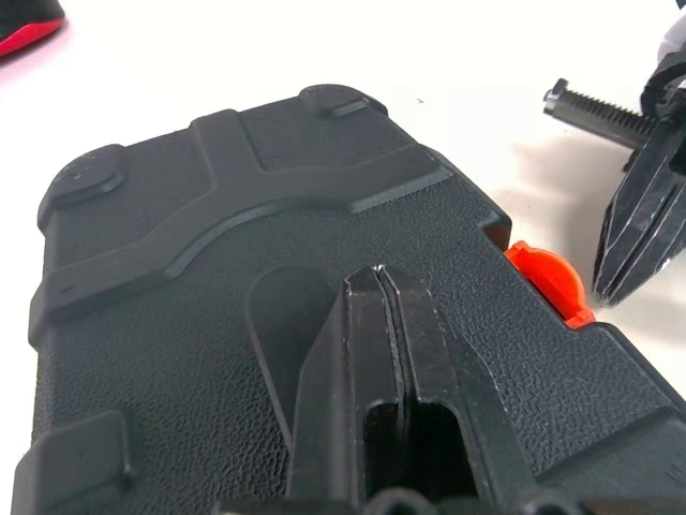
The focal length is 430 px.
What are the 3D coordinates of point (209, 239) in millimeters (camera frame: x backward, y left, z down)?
(-121, 38, -6)

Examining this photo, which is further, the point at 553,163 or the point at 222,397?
the point at 553,163

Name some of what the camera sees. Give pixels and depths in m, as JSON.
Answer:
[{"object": "latch", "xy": [547, 282], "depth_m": 0.108}]

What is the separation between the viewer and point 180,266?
0.379 ft

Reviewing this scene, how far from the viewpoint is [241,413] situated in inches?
3.53

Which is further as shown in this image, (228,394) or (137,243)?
(137,243)

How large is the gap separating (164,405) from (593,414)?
0.300 ft

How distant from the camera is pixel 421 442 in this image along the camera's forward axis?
0.198 feet

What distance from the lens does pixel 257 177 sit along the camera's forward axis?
0.441 feet

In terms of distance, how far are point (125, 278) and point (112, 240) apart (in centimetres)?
2.0

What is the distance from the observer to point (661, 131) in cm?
15.2

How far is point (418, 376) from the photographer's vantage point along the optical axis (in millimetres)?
61

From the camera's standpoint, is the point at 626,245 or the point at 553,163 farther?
the point at 553,163

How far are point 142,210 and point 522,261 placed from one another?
11.4 cm

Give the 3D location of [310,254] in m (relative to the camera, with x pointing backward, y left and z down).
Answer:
(-0.116, 0.009, -0.001)

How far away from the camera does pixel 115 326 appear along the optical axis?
0.11m

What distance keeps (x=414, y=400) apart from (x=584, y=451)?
0.05 m

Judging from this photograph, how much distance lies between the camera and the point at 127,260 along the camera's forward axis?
0.12 meters
